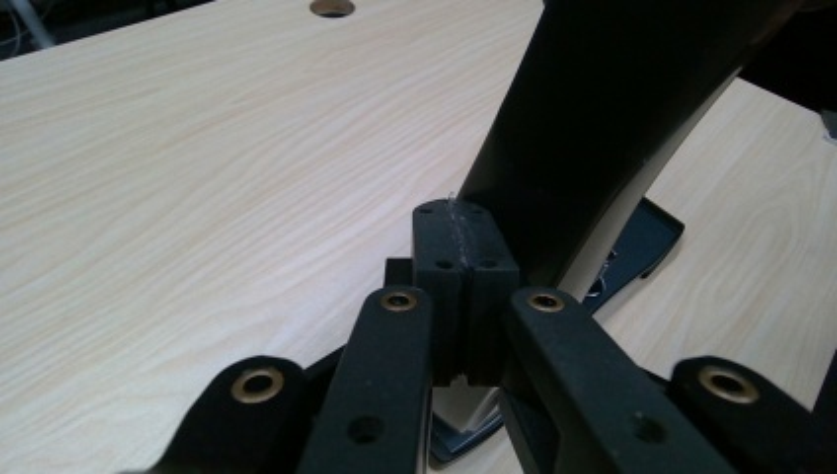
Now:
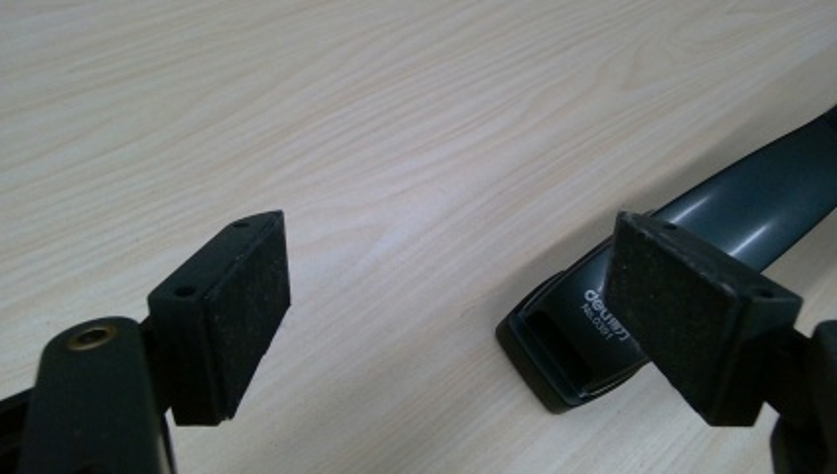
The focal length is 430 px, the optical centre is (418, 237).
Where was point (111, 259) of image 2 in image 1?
[21, 391]
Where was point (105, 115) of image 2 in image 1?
[18, 252]
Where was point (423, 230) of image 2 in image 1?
[317, 317]
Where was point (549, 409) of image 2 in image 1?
[433, 468]
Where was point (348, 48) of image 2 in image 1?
[248, 157]
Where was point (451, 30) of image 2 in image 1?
[341, 129]
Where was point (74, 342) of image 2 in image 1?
on the gripper
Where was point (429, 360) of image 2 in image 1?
hidden
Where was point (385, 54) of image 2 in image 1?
[282, 158]
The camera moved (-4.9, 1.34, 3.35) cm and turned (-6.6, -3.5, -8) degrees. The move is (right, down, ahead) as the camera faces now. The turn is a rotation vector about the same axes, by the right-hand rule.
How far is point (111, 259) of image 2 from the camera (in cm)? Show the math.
Same point in image 1: (21, 391)
Lens distortion: small
With the camera's turn undone = (21, 391) rotated by (6.6, 3.5, 8) degrees = (64, 281)
Parallax in x = 64 - 111 = -47 px
Pixels from centre = 64 - 418 = -354 px
Depth = (focal length * move right - pixels from centre * move ahead) / parallax = (430 * (-4.9) - (-354) * 3.35) / (-47) = (-2107 - (-1185.9)) / (-47) = -921.1 / (-47) = 19.6 cm
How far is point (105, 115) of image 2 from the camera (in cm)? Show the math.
Same point in image 1: (18, 252)
Lens distortion: small
With the camera's turn undone = (18, 252) rotated by (6.6, 3.5, 8) degrees = (66, 151)
Parallax in x = 66 - 105 = -39 px
Pixels from centre = 66 - 418 = -352 px
Depth = (focal length * move right - pixels from centre * move ahead) / parallax = (430 * (-4.9) - (-352) * 3.35) / (-39) = (-2107 - (-1179.2)) / (-39) = -927.8 / (-39) = 23.8 cm
